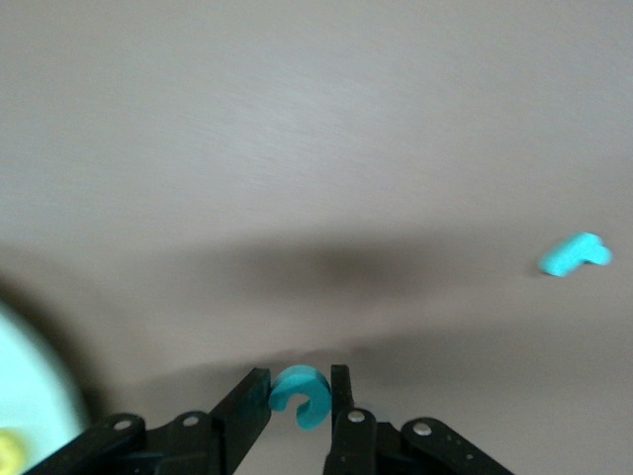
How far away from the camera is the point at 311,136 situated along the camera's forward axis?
17.2cm

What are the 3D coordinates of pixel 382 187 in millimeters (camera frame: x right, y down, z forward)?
(29, -25, 175)

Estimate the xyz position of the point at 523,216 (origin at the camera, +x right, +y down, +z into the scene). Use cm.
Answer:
(9.5, -1.2, 17.6)

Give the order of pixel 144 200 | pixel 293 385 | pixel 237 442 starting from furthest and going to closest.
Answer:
1. pixel 144 200
2. pixel 293 385
3. pixel 237 442

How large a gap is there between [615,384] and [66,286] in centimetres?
27.0

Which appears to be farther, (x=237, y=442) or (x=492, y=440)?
(x=492, y=440)

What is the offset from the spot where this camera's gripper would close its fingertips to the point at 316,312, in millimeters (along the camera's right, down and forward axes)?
(9, -29, 18)

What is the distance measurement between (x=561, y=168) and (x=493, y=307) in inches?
2.79

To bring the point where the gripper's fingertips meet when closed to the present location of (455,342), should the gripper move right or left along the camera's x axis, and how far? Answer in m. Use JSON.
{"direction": "right", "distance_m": 0.076}

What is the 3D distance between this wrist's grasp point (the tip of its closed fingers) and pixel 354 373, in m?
0.04

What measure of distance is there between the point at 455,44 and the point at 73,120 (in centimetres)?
17.4

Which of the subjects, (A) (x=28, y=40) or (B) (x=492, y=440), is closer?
(A) (x=28, y=40)

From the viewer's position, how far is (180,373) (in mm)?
186

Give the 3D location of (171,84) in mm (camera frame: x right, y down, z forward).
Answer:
(-66, -70, 169)

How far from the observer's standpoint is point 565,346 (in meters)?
0.18

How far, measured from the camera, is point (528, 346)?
0.18 m

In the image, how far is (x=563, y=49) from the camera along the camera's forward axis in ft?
0.55

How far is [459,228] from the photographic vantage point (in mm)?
177

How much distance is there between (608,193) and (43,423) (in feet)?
0.93

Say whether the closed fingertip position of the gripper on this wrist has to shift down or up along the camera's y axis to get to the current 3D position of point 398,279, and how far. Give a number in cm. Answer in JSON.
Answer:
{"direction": "up", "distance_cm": 4.5}

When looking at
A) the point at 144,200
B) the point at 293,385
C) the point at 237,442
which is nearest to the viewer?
the point at 237,442

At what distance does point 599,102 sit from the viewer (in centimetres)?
17.0

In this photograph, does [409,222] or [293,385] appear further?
[409,222]

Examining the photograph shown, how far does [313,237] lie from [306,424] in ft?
0.26

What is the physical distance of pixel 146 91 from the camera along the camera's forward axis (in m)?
0.17

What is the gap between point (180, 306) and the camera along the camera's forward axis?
0.18 metres

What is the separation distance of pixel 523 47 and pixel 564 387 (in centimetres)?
16.1
